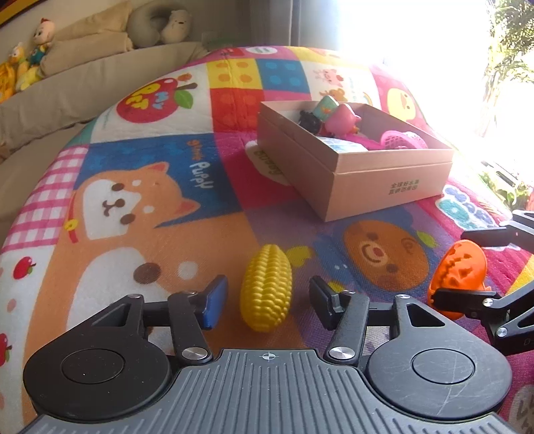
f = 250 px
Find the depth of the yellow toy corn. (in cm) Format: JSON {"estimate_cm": 12.5}
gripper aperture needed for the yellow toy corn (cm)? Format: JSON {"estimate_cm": 2.7}
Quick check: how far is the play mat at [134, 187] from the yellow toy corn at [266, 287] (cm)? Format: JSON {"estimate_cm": 21.9}
